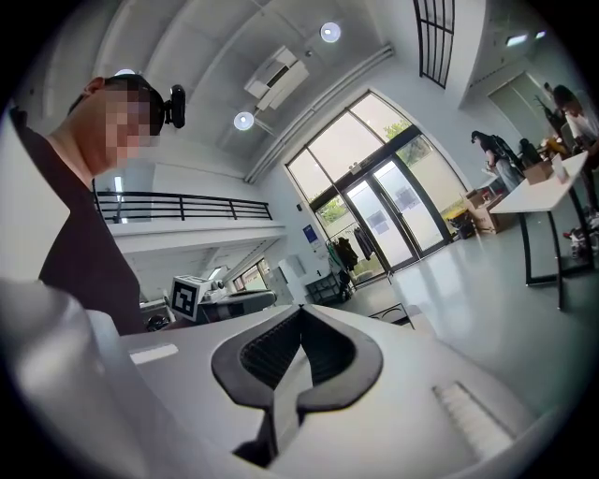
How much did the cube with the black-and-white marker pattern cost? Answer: The photo can't show what the cube cost.
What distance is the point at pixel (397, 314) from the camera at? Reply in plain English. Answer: The point at pixel (397, 314) has a depth from the camera of 1.4 feet.
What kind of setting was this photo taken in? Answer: A large, high-ceilinged indoor workspace
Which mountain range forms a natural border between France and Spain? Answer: The Pyrenees
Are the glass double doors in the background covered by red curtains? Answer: No, they aren't.
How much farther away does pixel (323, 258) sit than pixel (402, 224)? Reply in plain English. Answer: Subtracting the depth of pixel (402, 224) from that of pixel (323, 258) gives 2.7 feet.
